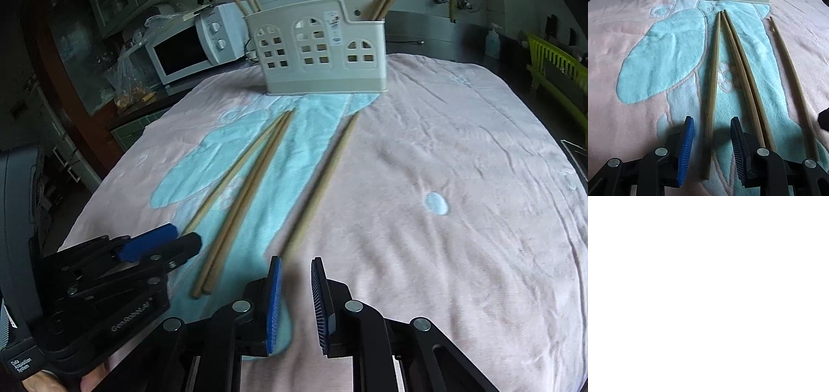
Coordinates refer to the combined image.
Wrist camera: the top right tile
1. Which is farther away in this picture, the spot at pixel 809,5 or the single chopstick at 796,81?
spot at pixel 809,5
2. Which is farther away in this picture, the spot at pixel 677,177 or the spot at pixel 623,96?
spot at pixel 623,96
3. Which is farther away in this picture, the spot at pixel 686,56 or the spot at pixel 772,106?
spot at pixel 686,56
